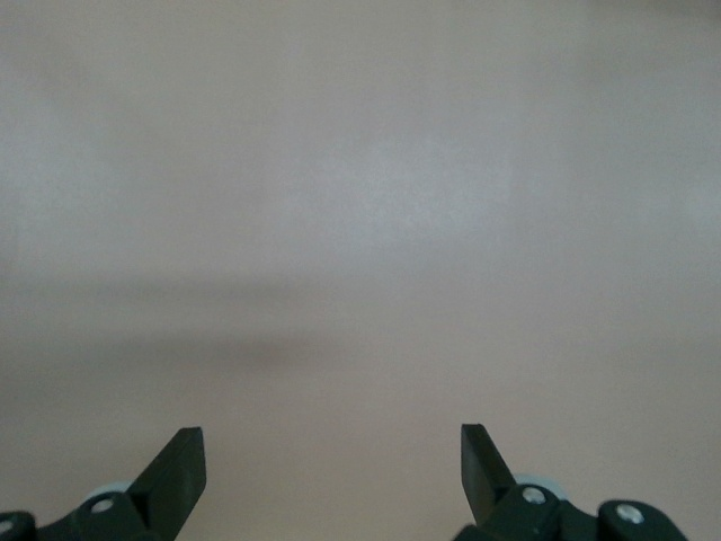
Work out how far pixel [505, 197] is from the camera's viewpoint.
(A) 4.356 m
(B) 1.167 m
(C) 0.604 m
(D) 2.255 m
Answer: (C) 0.604 m
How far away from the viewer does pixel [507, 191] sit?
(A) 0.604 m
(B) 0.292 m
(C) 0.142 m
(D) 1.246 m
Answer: (A) 0.604 m
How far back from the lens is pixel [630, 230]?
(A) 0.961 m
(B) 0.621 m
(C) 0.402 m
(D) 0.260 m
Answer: (B) 0.621 m
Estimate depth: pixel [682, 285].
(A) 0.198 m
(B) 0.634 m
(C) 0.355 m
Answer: (B) 0.634 m
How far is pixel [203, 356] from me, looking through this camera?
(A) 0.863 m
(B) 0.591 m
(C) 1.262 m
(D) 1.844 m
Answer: (B) 0.591 m
